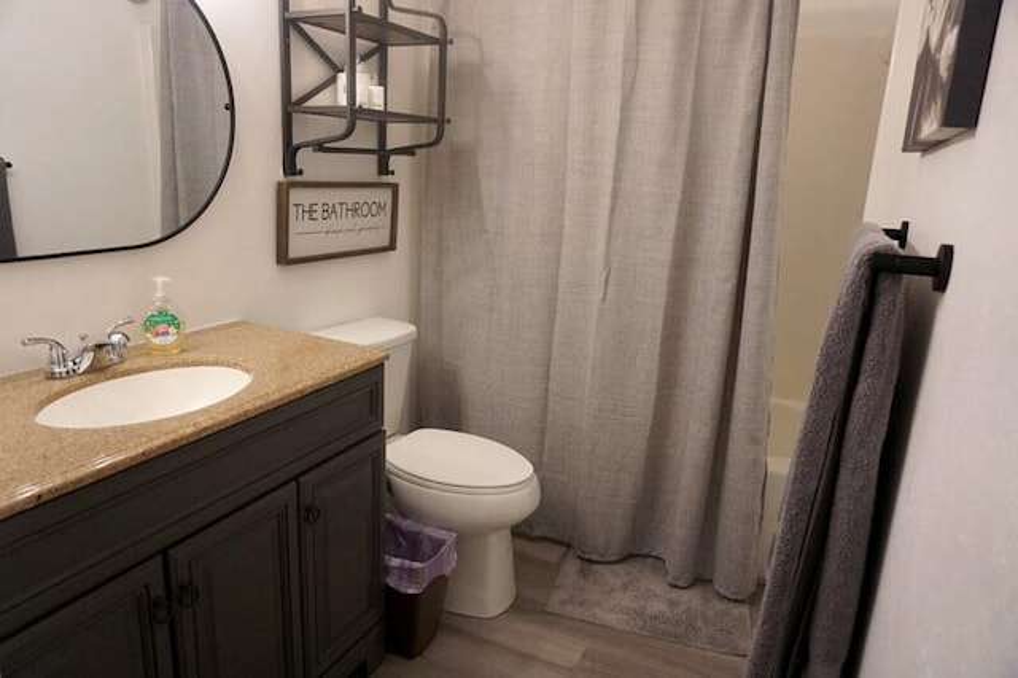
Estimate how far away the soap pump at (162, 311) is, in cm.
159.4
